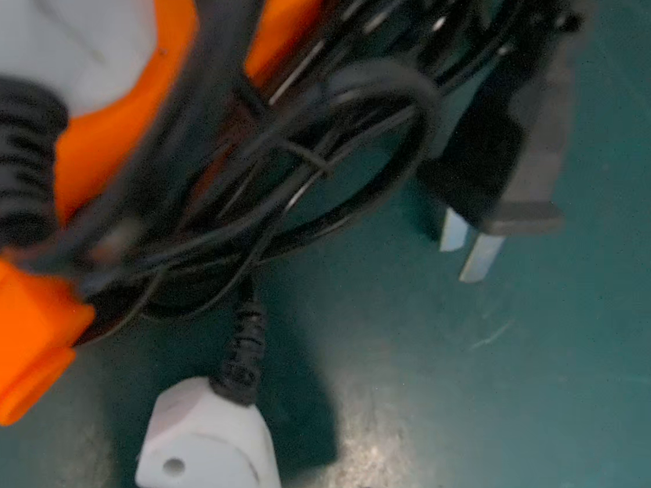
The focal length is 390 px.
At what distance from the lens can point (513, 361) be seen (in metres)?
0.114

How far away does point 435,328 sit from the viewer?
107mm

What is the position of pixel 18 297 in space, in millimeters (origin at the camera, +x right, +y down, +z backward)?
(-50, 8, -55)

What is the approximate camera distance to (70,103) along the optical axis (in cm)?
5.1

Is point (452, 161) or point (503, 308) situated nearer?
point (452, 161)

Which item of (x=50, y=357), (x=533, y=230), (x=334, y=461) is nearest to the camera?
(x=50, y=357)

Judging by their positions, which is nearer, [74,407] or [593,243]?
[74,407]

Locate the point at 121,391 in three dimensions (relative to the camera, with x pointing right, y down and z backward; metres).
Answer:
(-0.051, 0.035, -0.087)

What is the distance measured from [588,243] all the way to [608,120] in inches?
1.11

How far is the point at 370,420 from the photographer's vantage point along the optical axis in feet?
0.347

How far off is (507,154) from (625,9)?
0.199 feet

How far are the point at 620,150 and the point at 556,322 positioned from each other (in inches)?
1.68

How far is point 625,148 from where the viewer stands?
0.377 ft

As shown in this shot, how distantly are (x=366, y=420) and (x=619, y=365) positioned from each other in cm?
7.2

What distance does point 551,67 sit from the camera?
0.076 meters

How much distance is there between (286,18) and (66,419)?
9.7 cm

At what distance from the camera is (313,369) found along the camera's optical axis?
3.94 inches

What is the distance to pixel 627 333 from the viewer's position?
12.2 centimetres

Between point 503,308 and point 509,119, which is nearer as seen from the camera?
point 509,119

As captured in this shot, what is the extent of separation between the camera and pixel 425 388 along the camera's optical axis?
109 mm

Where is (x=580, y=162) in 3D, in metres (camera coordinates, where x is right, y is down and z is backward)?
(0.061, -0.018, -0.112)

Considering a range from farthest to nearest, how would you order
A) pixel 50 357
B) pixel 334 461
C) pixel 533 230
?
1. pixel 334 461
2. pixel 533 230
3. pixel 50 357
